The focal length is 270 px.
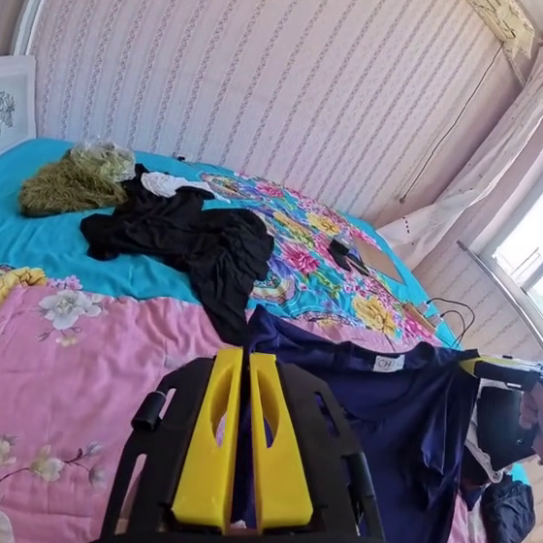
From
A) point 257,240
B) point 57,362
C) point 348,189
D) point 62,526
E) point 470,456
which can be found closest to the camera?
point 62,526

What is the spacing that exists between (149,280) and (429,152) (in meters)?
2.091

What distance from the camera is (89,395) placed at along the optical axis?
0.356 m

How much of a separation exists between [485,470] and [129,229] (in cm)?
118.8

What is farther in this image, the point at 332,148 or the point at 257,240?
the point at 332,148

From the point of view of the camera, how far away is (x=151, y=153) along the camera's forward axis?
4.854 feet

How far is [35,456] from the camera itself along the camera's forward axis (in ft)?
0.792

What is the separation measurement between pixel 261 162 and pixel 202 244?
1076mm

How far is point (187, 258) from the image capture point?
735 millimetres

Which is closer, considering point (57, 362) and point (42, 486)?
point (42, 486)

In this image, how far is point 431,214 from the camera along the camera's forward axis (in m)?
1.952

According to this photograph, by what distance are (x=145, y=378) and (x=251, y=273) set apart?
1.602 feet

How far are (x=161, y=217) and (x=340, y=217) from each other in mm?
1291

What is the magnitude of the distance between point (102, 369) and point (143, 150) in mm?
1449

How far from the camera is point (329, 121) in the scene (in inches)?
63.24

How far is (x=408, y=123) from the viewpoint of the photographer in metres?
1.667

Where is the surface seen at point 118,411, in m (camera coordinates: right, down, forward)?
(-0.252, 0.216, 0.359)

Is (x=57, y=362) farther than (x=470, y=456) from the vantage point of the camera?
No

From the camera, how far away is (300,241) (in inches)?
47.57

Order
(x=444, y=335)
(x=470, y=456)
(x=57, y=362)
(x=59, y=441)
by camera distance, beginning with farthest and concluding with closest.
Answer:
(x=444, y=335)
(x=470, y=456)
(x=57, y=362)
(x=59, y=441)

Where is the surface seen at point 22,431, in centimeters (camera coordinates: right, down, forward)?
(-38.8, 21.6, 25.7)

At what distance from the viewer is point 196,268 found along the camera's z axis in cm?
71.6

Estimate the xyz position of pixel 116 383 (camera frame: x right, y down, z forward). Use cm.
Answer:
(-26.9, 18.0, 39.5)
